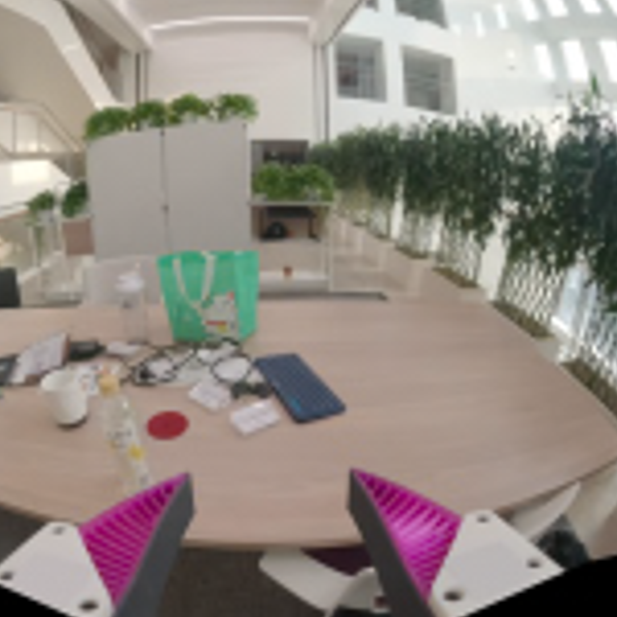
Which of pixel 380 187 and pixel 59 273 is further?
pixel 380 187

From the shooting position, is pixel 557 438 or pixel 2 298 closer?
pixel 557 438

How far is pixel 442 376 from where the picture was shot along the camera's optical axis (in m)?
0.89

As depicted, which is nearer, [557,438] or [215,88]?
[557,438]

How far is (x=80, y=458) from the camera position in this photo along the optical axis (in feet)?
1.77

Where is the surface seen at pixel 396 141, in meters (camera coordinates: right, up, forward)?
(1.072, 1.956, 3.815)

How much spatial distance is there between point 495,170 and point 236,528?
2.95 m

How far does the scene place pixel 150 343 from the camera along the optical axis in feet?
3.27

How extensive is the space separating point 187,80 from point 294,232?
18.713ft

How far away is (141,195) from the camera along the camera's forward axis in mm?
3015

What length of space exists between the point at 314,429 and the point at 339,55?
26.739 feet

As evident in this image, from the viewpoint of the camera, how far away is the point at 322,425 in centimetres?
70.0

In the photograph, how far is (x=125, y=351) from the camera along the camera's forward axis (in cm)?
92.5

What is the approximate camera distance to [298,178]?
3233 millimetres

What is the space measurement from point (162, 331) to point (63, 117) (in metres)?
6.62

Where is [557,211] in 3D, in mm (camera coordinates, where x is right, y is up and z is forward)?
(1592, 643, 1793)

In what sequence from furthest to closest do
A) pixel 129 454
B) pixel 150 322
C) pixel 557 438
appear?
pixel 150 322, pixel 557 438, pixel 129 454

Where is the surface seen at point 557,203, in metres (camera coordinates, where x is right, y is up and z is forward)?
(1.599, 0.697, 1.785)

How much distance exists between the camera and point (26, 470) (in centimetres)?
47.3

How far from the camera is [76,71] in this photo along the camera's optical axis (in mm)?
4525

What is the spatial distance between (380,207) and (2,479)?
15.931 ft

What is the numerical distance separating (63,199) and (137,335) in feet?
10.43

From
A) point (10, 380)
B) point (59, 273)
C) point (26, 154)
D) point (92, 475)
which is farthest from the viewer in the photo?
point (26, 154)
